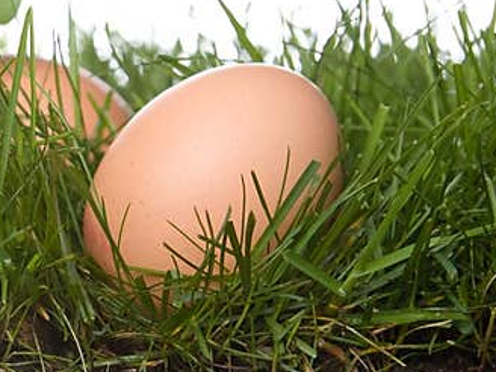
> Whats the length of the brown egg at pixel (209, 164)
I need it in m. Reply in plain English.
The physical length of the brown egg at pixel (209, 164) comes to roughly 0.056 meters.
> Could you estimate how far the brown egg at pixel (209, 164) is from the camera? I need it in m. Reply in plain English.
The distance from the camera to the brown egg at pixel (209, 164) is 0.394 meters.
